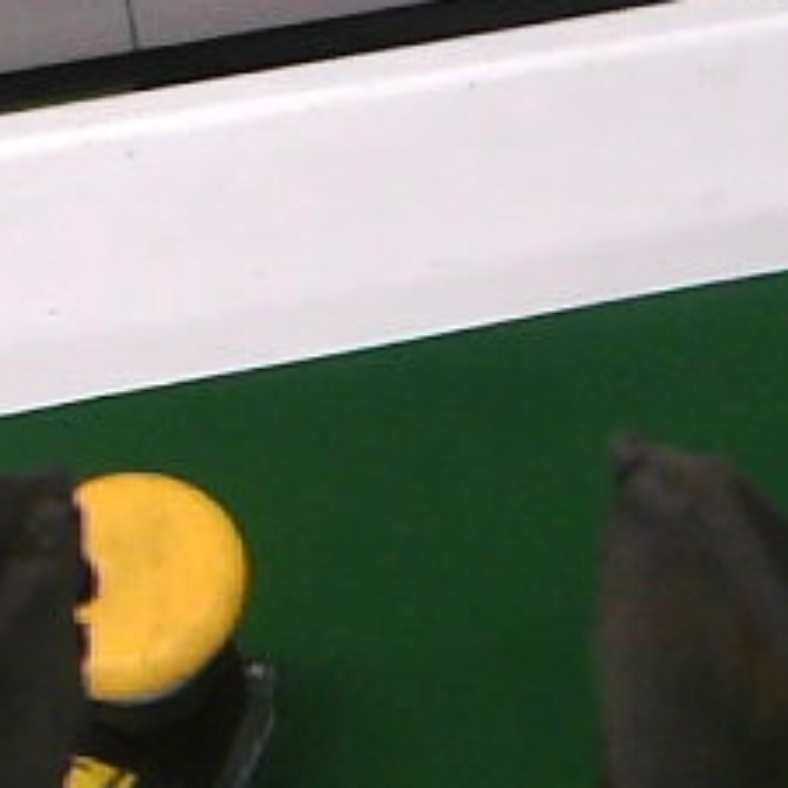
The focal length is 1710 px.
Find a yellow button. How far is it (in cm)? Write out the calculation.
Position in the image: (162, 541)
Edges: (160, 472), (167, 690)
Span in pixels = √((167 − 160)² + (690 − 472)²) = 218 px
Actual span ≈ 3.6 cm
Distance from the camera = focal length × actual span ÷ span in pixels = 1710 × 3.6 ÷ 218 = 28.2 cm
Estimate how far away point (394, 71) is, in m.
0.544
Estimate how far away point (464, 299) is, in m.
0.481
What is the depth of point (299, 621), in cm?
34.3
